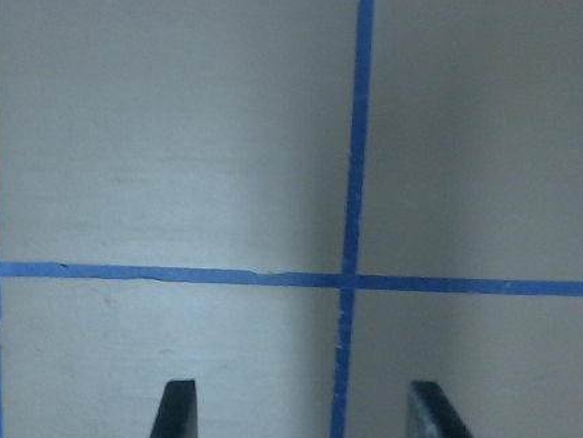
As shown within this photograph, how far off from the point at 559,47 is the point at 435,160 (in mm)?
106

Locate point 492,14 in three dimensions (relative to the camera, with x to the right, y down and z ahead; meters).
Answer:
(0.129, -0.132, 0.402)

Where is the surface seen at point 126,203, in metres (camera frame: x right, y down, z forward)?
(-0.114, -0.010, 0.418)

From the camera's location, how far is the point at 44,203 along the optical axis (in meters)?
0.42

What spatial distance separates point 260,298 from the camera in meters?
0.44

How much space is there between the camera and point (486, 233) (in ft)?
1.42

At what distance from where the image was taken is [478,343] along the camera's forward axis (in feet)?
1.47

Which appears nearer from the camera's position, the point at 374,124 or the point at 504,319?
the point at 374,124

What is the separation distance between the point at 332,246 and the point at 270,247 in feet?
0.14

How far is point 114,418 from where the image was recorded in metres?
0.45

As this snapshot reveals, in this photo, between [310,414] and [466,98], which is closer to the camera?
[466,98]

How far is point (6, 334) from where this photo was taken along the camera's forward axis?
1.425 feet

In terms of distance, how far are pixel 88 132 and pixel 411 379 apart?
28.4cm

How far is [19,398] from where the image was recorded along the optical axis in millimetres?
445

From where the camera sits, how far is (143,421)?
1.481 feet

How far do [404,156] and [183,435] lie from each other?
12.52 inches

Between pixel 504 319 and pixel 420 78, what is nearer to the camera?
pixel 420 78

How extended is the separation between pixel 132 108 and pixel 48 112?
57 millimetres

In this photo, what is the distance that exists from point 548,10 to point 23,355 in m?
0.43

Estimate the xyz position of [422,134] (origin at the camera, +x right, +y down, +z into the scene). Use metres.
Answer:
(0.087, -0.057, 0.417)

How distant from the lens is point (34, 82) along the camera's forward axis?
15.72 inches
